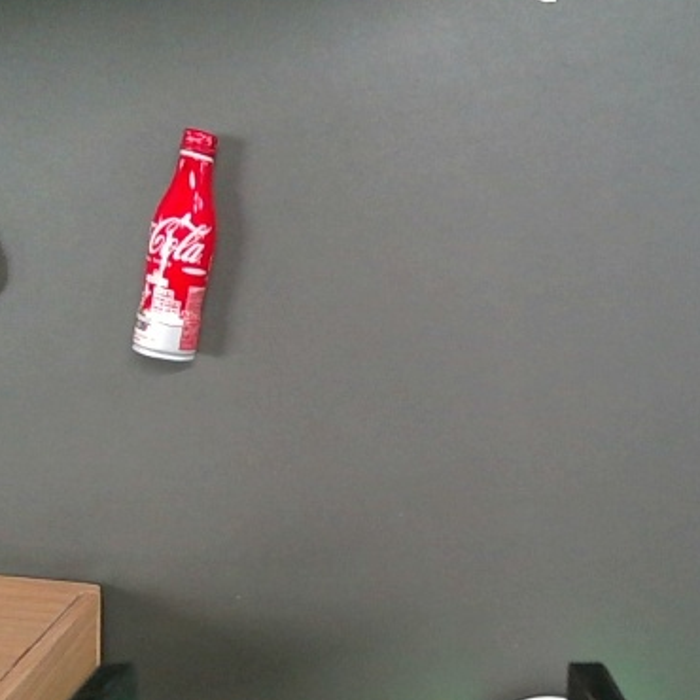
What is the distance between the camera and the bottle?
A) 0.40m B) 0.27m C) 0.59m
C)
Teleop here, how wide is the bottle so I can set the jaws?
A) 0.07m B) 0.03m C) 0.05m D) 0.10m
C)
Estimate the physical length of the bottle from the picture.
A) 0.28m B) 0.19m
B)
